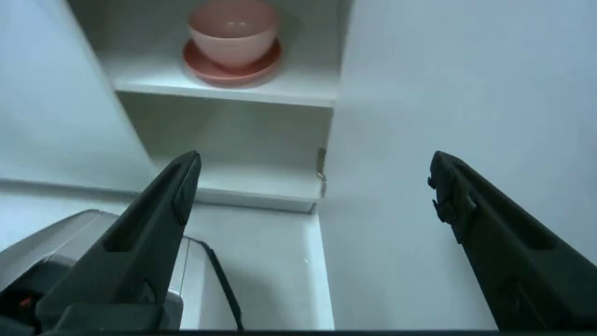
What's the z-distance of the bowl at (233, 30) from the camera?
1: 144.8 cm 2: 72.8 cm 3: 51.6 cm 4: 102.7 cm
3

What's the z-distance of the plate at (230, 71) from the camera?
1: 24.4 cm 2: 47.0 cm
2

What's the z-distance of point (398, 248) from the camera?
1: 14.9 cm 2: 27.4 cm
2

What's the z-distance of point (365, 33) from the camera?
1: 33.1 cm 2: 16.0 cm
1

What's the z-distance of point (93, 119) from the camera?
1: 18.2 cm 2: 51.8 cm 3: 30.7 cm 4: 10.8 cm
2

What's the z-distance of point (63, 125) from the camera?
1: 32.1 cm 2: 19.4 cm 3: 53.4 cm 4: 88.6 cm
3

